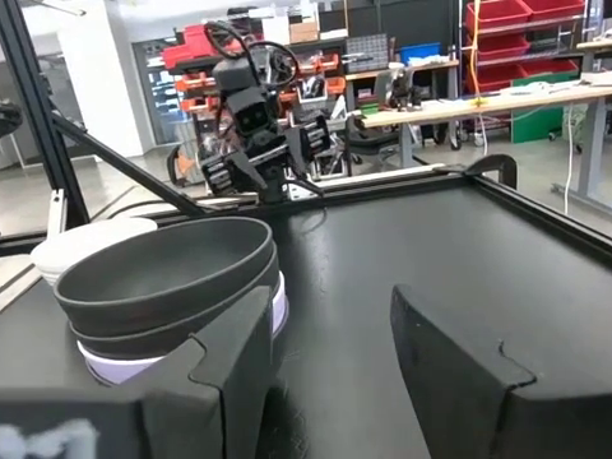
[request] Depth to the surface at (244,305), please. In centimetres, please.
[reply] 8.9 cm from the camera.
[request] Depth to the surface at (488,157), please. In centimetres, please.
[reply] 76.5 cm from the camera.
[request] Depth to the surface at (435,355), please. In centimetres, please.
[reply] 8.1 cm from the camera.
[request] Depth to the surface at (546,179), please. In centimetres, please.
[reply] 322.7 cm from the camera.
